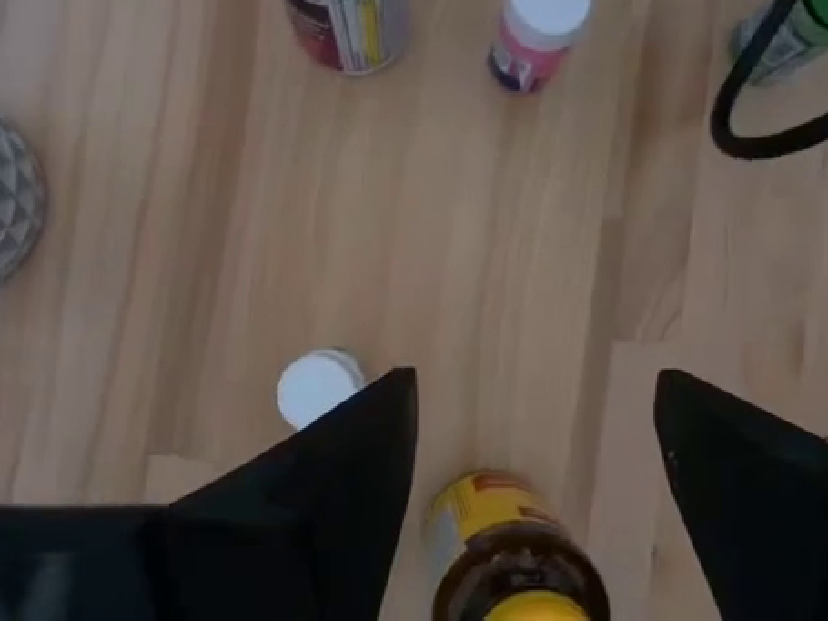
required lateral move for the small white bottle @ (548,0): Right
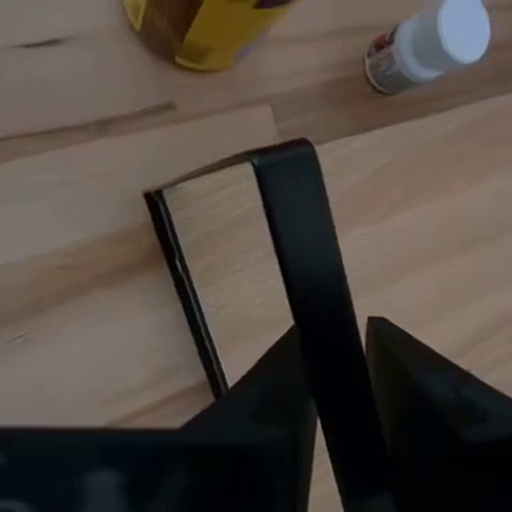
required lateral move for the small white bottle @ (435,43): Right
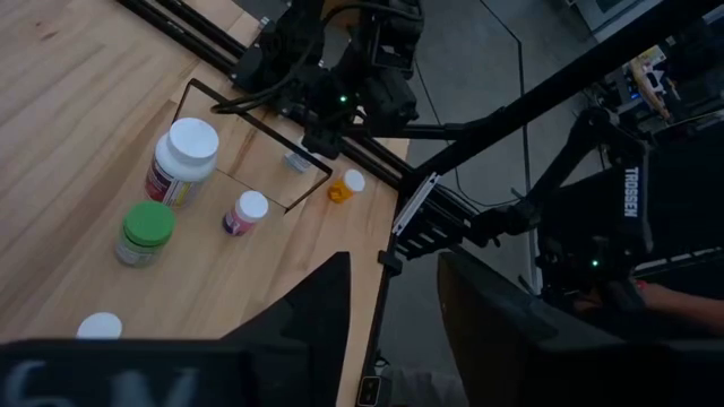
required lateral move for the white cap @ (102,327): Left
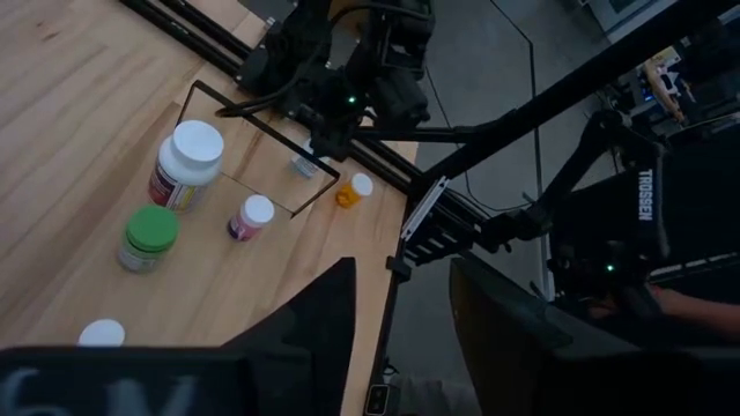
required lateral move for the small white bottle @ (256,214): Left
